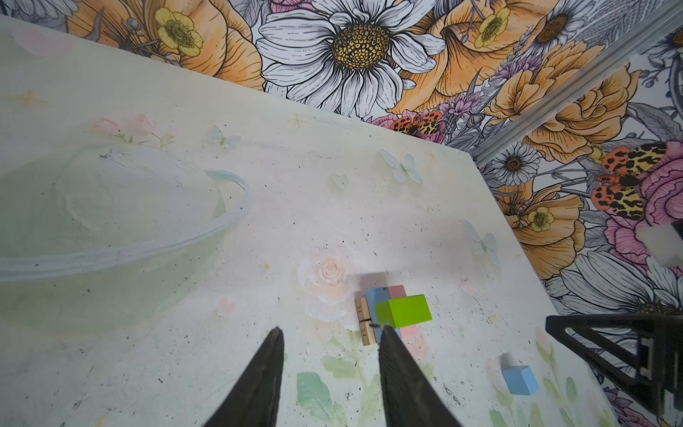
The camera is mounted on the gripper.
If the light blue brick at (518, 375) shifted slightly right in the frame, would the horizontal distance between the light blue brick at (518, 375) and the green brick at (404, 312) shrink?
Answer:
no
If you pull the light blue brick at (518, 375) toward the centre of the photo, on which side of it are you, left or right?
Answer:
left
